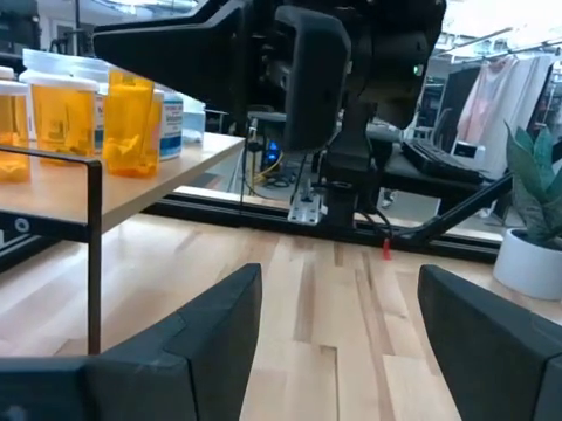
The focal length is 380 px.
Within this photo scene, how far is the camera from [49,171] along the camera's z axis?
0.950ft

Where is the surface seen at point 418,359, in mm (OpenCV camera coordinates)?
(133, 145, 356)

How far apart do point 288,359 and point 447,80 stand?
453.8 centimetres

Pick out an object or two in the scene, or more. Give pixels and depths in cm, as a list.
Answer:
- bottle [131, 124]: 30.0 cm

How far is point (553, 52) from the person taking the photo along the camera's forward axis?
335.0 centimetres

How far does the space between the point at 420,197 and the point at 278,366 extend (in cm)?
78.2

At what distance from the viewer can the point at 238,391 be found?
0.272 feet

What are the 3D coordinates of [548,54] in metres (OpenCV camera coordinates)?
(2.477, -1.448, 3.319)

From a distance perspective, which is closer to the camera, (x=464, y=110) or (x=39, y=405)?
(x=39, y=405)

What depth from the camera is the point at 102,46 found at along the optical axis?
19.8 centimetres

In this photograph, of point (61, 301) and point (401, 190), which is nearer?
point (61, 301)

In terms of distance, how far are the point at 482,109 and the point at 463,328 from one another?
433.9 cm

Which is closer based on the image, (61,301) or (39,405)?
(39,405)

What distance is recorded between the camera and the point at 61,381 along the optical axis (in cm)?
3.6

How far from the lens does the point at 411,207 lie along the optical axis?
39.65 inches

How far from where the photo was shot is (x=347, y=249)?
0.59m

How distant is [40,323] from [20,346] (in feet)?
0.10

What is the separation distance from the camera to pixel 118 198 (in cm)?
25.3
